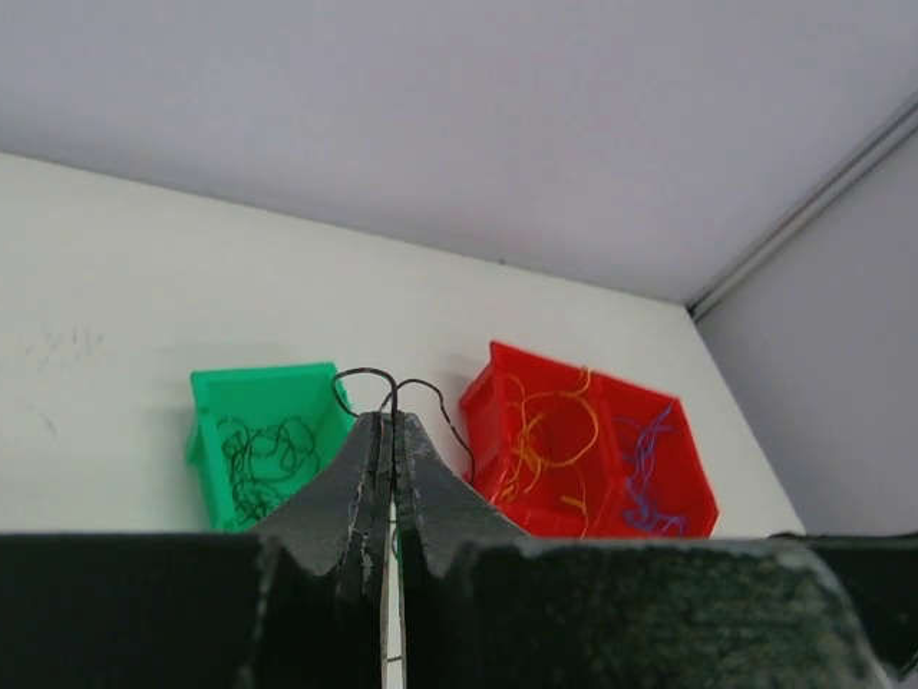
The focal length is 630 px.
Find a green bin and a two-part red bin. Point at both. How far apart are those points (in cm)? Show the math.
Green bin: at (273, 424), depth: about 55.3 cm
Two-part red bin: at (588, 472), depth: about 59.7 cm
Difference in the image plane: about 29.8 cm
Depth difference = 59.7 - 55.3 = 4.4 cm
Distance = sqrt(difference in the image plane^2 + depth difference^2) = sqrt(29.8^2 + 4.4^2) = 30.1 cm
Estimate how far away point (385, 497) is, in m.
0.094
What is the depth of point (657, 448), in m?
0.689
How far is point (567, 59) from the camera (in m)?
0.658
